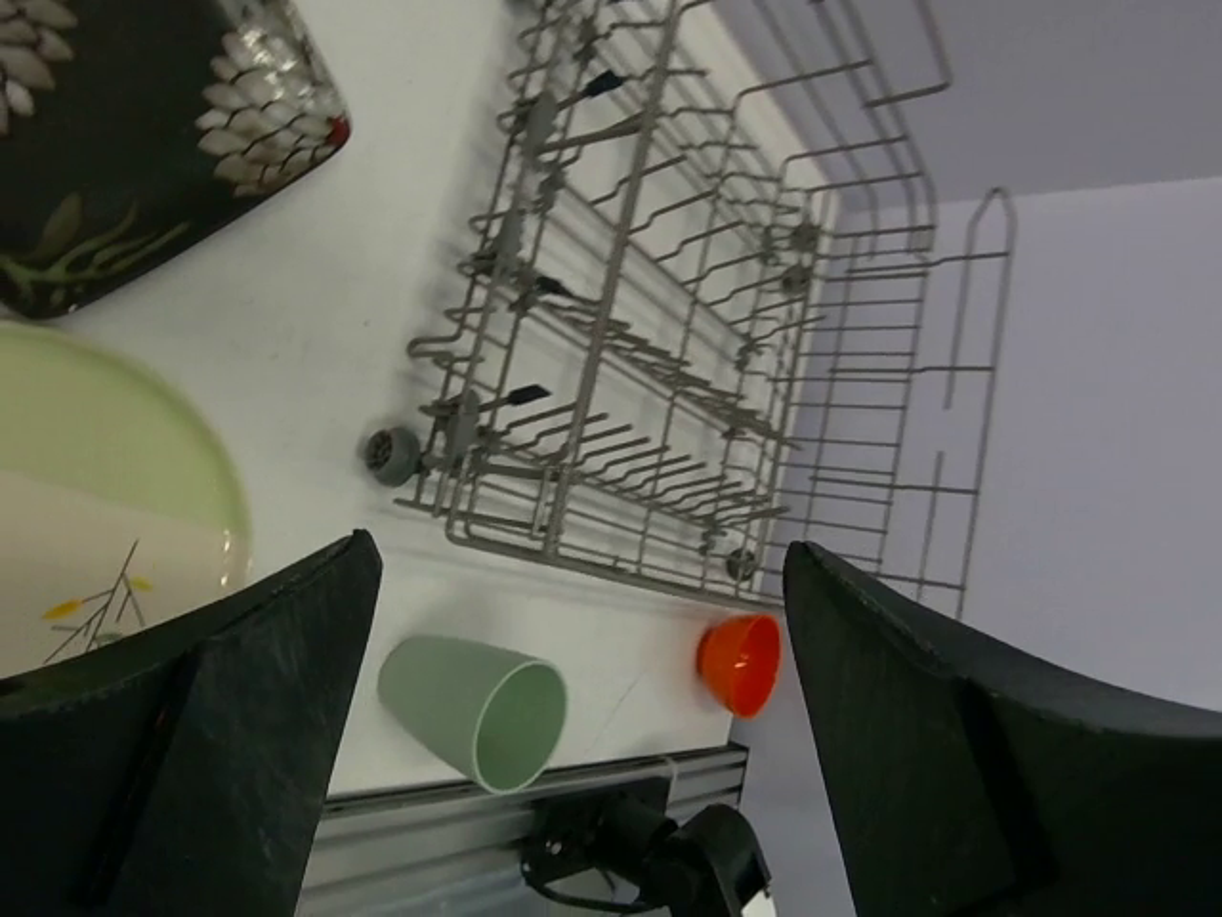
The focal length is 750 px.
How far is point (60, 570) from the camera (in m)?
0.33
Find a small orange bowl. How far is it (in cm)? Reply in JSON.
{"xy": [739, 650], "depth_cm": 78.2}
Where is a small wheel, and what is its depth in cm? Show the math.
Pixel: (392, 449)
Edge pixels: (392, 428), (392, 486)
Size in the image = 486 − 428 = 58 px
Physical size ≈ 3.3 cm
Depth = focal length × physical size / size in the image = 750 × 3.3 / 58 = 42.7 cm
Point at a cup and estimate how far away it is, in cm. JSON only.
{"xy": [482, 705], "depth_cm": 40.5}
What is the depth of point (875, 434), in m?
0.91
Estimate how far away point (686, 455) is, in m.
0.68
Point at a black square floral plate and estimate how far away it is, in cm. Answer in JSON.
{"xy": [155, 115], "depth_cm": 33.5}
